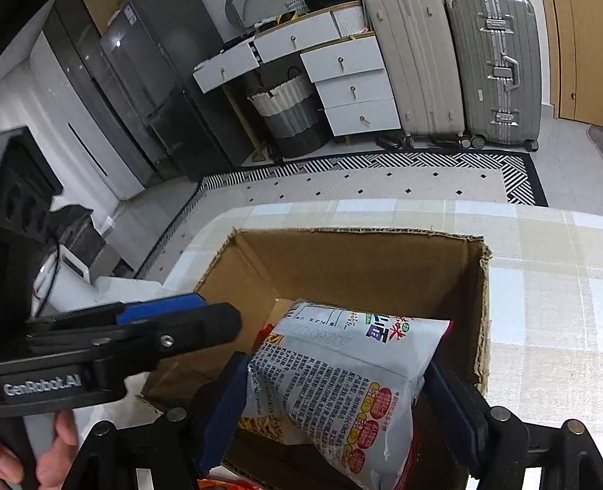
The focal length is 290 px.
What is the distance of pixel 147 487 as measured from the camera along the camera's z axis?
0.210 m

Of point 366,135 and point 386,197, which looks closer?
point 386,197

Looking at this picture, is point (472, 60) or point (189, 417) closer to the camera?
point (189, 417)

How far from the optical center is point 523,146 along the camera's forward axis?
1.048 m

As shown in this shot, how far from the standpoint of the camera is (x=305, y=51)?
3.891 ft

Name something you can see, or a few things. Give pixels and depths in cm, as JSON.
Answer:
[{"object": "open cardboard box", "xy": [362, 261], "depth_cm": 20.3}, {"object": "tablecloth", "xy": [579, 316], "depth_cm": 16.0}]

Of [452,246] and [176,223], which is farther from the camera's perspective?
[176,223]

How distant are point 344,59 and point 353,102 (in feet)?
0.815

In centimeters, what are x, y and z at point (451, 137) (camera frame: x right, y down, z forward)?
(72.6, -57.0, 121.5)

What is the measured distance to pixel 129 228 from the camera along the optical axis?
2429 millimetres

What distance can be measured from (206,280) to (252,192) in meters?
1.519

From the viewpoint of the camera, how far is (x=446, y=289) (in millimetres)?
182

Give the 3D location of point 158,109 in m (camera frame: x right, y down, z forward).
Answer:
(-1.107, -1.057, 1.794)

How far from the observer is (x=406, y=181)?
1.188 m

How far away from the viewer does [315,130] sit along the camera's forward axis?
64.74 inches

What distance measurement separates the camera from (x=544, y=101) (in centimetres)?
113.0

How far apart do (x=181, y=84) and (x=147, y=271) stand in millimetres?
1240

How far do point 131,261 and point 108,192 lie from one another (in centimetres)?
180.5
